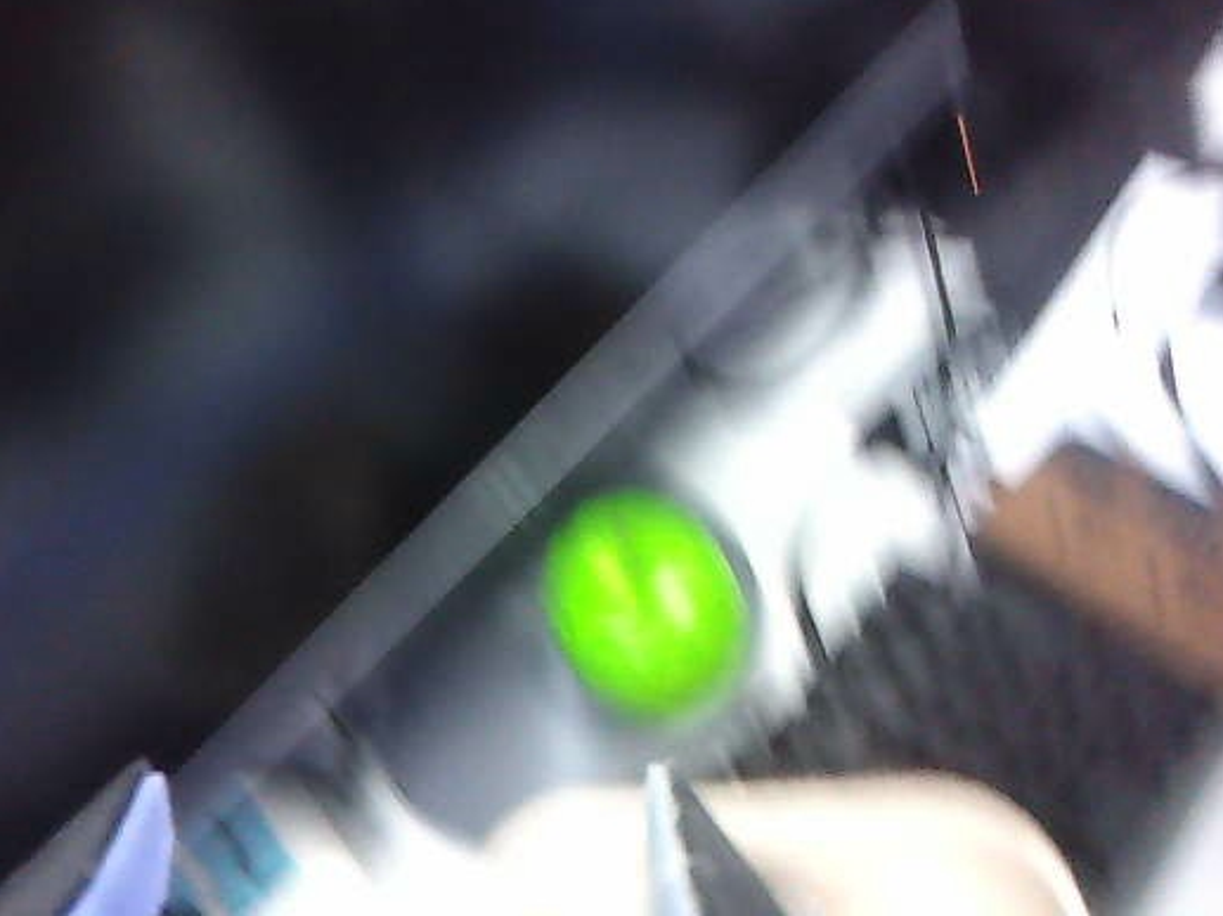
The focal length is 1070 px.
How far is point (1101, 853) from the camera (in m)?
0.356
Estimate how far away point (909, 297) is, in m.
0.623
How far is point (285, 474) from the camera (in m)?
0.363
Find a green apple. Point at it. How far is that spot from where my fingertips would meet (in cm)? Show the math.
Where the fingertips would meet: pixel (399, 781), depth ≈ 9.5 cm
Green apple: pixel (649, 604), depth ≈ 43.9 cm
Ahead = object depth − fingertip depth = 43.9 − 9.5 = 34.4 cm
Right of the fingertips ≈ 6.8 cm
Down from the fingertips ≈ 6.6 cm
Straight-line distance = √(ahead² + right² + down²) = √(34.4² + 6.8² + 6.6²) = 35.7 cm
